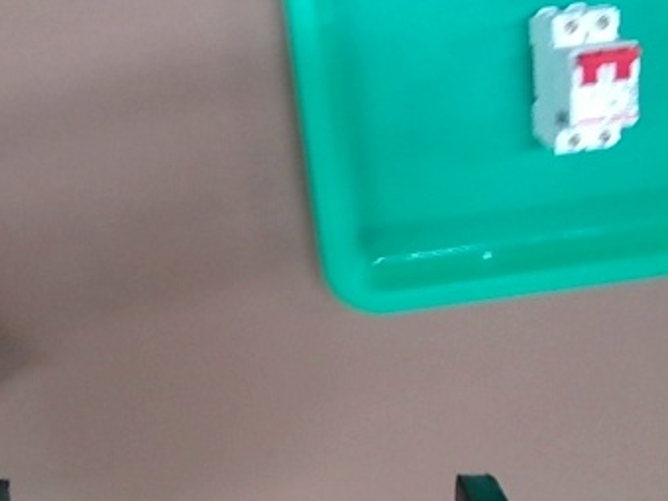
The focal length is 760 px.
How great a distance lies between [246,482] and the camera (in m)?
0.557

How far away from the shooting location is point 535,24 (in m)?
0.446

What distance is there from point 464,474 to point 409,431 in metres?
0.056

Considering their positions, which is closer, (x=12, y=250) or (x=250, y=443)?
(x=12, y=250)

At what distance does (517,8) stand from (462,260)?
0.158 m

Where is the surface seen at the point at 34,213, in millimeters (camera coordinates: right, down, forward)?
(-191, -24, 473)

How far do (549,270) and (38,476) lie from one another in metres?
0.383

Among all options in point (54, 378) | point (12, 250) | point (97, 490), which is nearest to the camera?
point (12, 250)

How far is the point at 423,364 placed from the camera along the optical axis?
1.744 feet

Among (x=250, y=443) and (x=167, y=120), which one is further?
(x=250, y=443)

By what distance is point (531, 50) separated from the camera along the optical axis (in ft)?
1.514

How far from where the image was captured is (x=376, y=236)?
1.629 ft

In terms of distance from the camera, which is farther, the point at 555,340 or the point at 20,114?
the point at 555,340

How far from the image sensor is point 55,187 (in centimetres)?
46.8

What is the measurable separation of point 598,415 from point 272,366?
234mm

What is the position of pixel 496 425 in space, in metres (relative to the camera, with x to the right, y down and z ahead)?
(0.114, 0.123, 0.553)

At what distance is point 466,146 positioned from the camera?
0.480 meters

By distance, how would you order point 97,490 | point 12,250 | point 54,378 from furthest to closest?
point 97,490, point 54,378, point 12,250

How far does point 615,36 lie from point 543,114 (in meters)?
0.061

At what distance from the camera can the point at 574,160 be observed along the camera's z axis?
0.488 metres

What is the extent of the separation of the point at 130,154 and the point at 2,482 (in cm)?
33.3

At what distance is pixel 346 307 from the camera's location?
512mm

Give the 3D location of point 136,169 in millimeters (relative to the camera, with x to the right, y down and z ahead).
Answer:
(-124, -51, 468)
